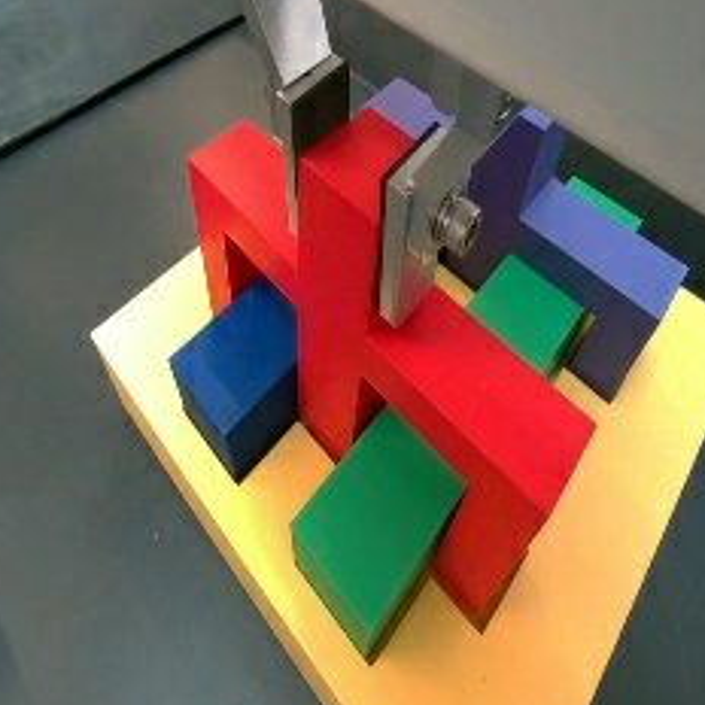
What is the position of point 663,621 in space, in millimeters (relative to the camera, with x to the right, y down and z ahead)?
(146, 95, 227)

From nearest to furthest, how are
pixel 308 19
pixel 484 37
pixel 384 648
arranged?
pixel 484 37 → pixel 308 19 → pixel 384 648

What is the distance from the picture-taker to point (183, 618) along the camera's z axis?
0.218 metres

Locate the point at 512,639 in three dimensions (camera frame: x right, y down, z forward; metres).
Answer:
(0.056, 0.076, 0.169)

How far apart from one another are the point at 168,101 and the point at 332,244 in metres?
0.344

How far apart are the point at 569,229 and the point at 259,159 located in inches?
5.20

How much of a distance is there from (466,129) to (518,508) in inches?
2.93

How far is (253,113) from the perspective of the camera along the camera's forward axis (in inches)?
15.86

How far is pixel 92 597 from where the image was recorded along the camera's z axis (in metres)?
0.219

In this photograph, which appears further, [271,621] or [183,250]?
[183,250]

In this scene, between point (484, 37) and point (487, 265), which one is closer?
point (484, 37)

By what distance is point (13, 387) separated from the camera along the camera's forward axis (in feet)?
0.886

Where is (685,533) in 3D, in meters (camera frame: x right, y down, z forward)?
(0.170, 0.069, 0.248)

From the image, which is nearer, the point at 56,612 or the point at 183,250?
the point at 56,612

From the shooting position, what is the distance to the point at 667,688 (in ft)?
0.703

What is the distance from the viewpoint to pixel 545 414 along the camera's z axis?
0.135 metres

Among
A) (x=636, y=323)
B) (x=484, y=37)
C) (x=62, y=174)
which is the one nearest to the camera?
(x=484, y=37)

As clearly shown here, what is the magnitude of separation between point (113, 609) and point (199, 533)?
0.149 ft

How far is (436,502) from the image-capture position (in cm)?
16.2

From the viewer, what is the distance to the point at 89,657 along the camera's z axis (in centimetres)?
20.8

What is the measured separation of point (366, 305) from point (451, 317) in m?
0.030

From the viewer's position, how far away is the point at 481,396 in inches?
5.37

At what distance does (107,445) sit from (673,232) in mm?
358
